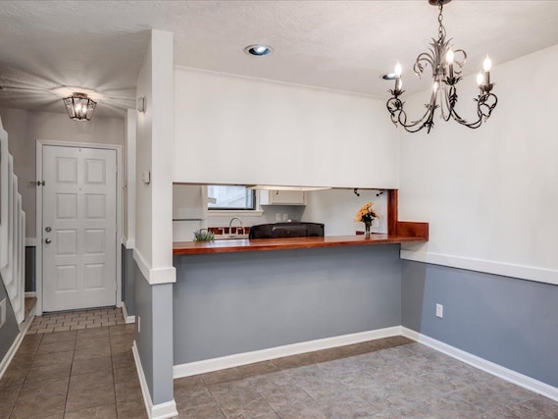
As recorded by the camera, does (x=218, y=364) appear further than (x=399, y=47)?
Yes

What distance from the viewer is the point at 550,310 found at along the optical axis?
2.59 meters

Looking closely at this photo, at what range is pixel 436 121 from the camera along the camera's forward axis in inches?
136

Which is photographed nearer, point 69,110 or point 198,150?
point 198,150

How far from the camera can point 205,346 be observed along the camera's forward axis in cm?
308

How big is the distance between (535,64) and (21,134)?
524cm

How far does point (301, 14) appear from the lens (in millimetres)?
2144

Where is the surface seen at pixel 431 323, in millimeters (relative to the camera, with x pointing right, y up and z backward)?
(1430, -1070, -3533)

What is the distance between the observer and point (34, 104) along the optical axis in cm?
428

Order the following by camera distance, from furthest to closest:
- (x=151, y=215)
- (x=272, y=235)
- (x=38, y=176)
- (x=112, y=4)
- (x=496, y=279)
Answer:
1. (x=38, y=176)
2. (x=272, y=235)
3. (x=496, y=279)
4. (x=151, y=215)
5. (x=112, y=4)

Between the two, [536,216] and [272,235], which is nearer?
[536,216]

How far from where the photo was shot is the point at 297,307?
3.42 m

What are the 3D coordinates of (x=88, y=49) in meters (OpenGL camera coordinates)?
(-1.34, 1.12, -2.73)

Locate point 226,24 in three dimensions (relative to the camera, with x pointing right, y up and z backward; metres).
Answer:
(-0.31, 1.10, -2.28)

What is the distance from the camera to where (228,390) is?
2.75 m

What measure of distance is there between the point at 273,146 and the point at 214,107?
0.59 m

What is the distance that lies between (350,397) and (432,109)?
6.47 feet

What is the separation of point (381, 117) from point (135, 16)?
8.02 feet

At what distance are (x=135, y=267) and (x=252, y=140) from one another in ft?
5.48

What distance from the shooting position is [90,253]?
192 inches

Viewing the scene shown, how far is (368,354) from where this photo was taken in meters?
3.38

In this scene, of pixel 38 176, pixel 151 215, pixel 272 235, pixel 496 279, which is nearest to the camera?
pixel 151 215

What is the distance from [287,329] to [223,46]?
235 cm
